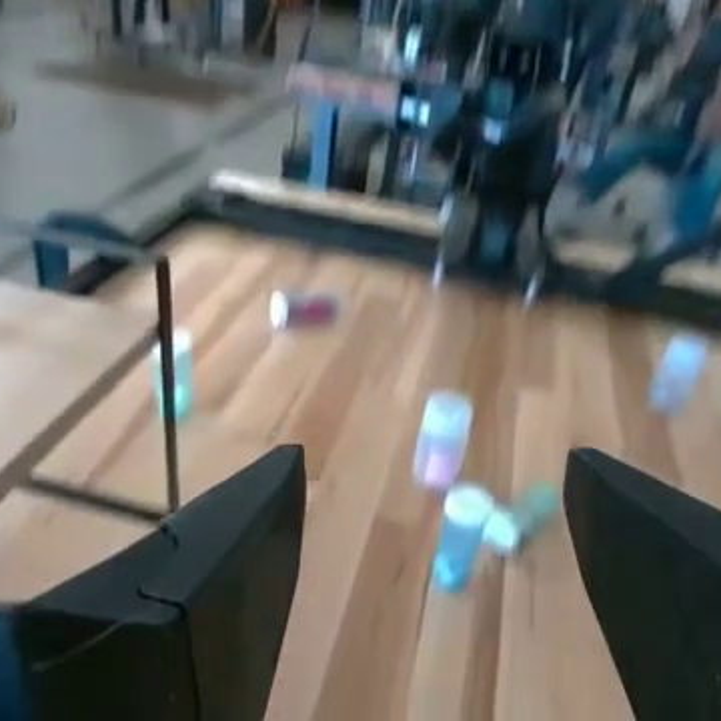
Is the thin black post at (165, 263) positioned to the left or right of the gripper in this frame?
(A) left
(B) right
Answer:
A
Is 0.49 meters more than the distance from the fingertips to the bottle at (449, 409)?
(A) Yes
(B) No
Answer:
A
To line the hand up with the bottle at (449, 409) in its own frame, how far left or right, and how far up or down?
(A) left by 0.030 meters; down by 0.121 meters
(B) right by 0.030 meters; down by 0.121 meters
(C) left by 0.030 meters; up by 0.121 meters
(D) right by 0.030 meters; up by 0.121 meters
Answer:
B
